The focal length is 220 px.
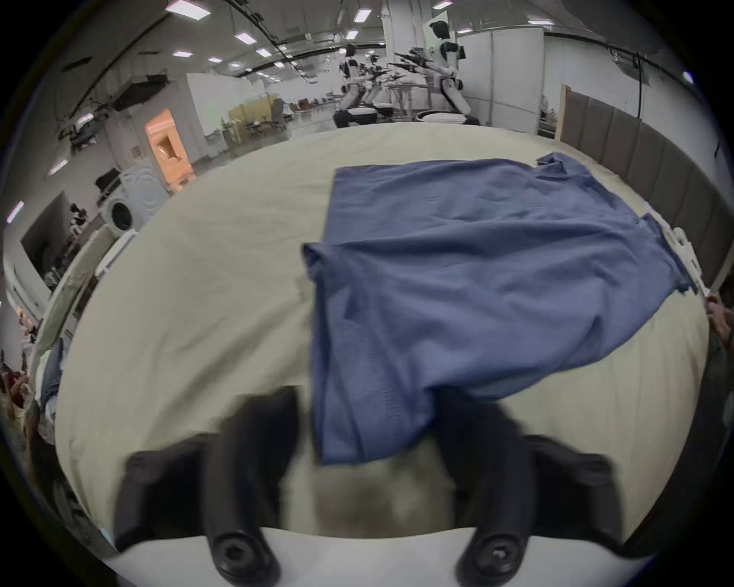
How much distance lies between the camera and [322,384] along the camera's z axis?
11.2cm

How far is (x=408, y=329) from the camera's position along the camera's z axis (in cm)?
15.1

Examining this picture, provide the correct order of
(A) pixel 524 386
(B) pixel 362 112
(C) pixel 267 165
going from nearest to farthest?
1. (A) pixel 524 386
2. (C) pixel 267 165
3. (B) pixel 362 112

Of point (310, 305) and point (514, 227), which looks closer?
point (310, 305)

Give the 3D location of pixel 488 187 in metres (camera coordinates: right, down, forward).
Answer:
(0.161, -0.143, 0.237)

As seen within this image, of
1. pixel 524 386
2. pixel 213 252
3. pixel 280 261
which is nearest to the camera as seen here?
pixel 524 386

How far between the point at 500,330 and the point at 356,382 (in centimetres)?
11.3

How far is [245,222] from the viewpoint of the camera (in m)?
0.25

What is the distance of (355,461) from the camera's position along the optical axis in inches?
3.52

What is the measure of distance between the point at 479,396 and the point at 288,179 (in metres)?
0.42

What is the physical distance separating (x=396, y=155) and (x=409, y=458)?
1.462 ft

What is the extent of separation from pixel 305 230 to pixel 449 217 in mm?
148

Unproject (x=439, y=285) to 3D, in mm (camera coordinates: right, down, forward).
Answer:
(59, -7, 172)

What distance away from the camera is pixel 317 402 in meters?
0.10

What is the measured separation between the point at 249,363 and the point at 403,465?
11.2cm

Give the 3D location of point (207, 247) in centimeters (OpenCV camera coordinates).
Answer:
(-21.1, -6.2, 23.2)

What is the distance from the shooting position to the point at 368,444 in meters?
0.10

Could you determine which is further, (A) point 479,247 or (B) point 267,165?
(B) point 267,165

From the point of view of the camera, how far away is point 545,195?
0.23m

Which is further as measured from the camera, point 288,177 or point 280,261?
point 288,177

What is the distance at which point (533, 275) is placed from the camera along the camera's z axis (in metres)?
0.17

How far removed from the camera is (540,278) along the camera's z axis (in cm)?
16.8

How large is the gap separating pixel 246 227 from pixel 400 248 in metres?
0.20
